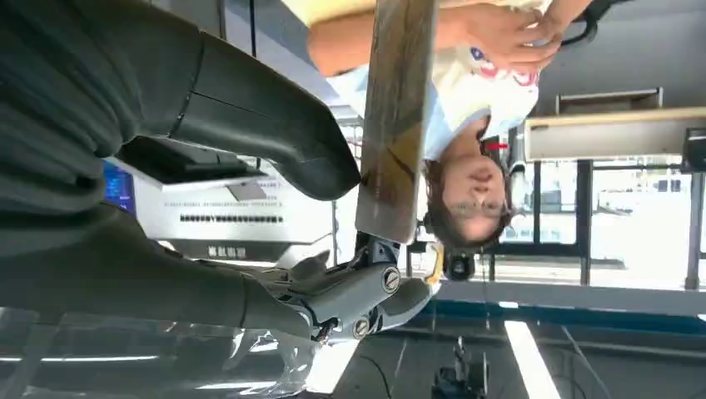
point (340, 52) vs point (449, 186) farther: point (449, 186)
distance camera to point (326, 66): 66 centimetres
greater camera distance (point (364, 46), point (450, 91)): point (450, 91)
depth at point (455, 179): 80 centimetres
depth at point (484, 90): 76 centimetres
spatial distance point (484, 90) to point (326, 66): 34 centimetres
